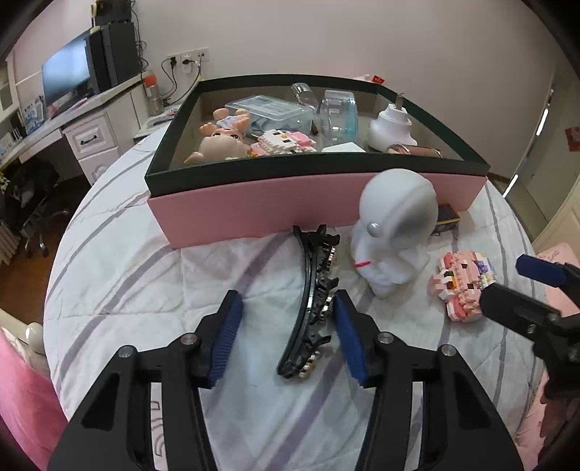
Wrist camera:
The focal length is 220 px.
[INFO] est. distance the surface at (414,292) to the surface at (377,269) (centimeters): 3.8
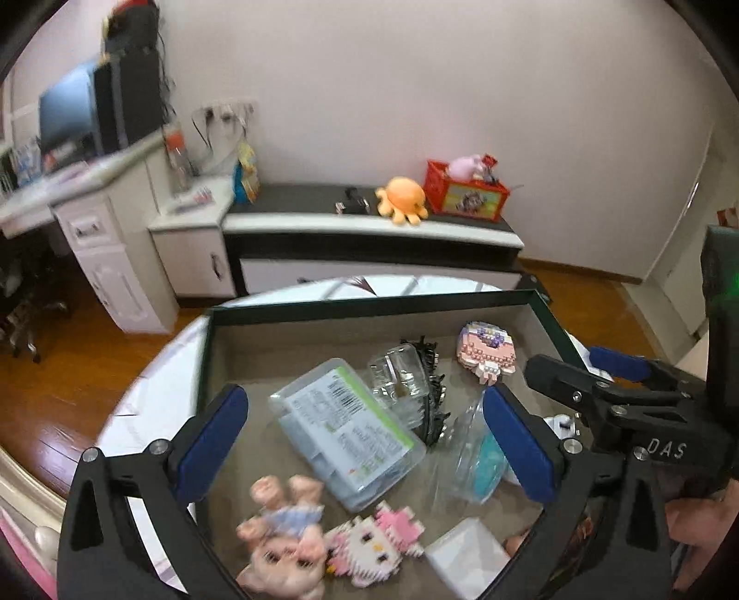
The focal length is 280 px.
[INFO] est. distance the surface at (236,284) to the surface at (348,319) (centimeters): 99.9
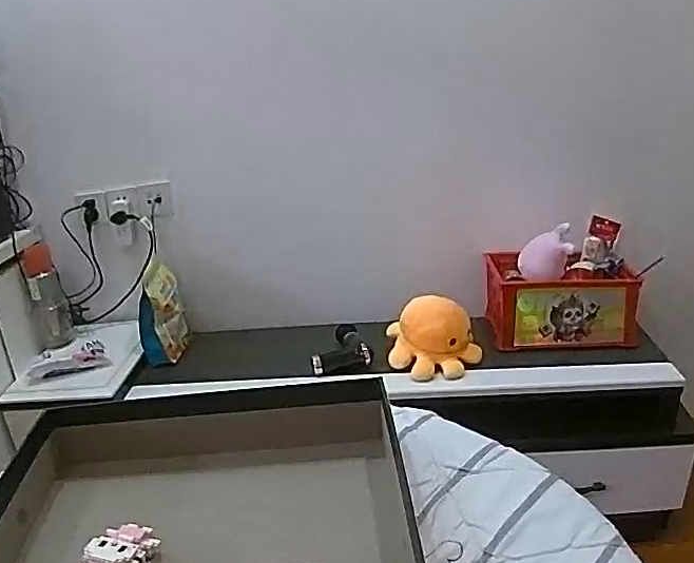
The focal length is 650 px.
[INFO] est. distance the surface at (609,152) to the surface at (488,431) (centimeters): 72.8
